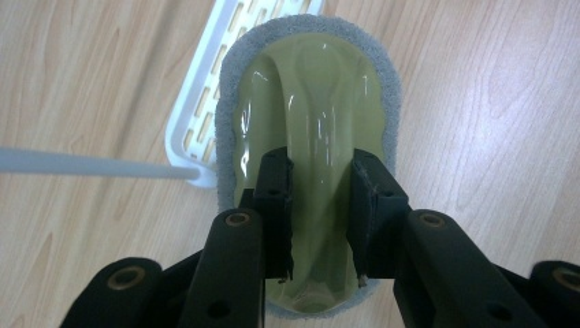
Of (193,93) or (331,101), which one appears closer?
(331,101)

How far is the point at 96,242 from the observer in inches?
9.10

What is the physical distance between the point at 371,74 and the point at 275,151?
0.049 meters

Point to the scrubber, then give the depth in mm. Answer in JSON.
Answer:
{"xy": [311, 123], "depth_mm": 95}

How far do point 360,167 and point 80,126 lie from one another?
0.244 m

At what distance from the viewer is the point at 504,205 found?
175mm

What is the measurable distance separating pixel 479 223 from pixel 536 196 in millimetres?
35

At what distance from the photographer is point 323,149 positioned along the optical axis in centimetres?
9.5

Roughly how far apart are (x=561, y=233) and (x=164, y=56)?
0.936ft

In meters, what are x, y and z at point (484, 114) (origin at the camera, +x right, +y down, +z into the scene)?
(0.120, -0.030, 0.179)

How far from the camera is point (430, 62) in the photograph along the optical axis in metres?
0.186

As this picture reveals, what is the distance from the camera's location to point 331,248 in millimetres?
96

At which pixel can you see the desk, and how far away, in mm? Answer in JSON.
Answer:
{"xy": [493, 103], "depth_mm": 178}

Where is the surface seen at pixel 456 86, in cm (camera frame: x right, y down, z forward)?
(10.4, -4.8, 18.3)

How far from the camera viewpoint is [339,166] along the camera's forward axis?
3.76 inches

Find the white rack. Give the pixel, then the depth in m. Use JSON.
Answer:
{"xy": [197, 96], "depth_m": 0.202}

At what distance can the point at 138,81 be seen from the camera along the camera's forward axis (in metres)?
0.229

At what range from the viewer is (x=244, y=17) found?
20.2cm

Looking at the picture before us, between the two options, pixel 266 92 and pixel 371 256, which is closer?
pixel 371 256

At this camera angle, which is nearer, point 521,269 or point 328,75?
point 328,75
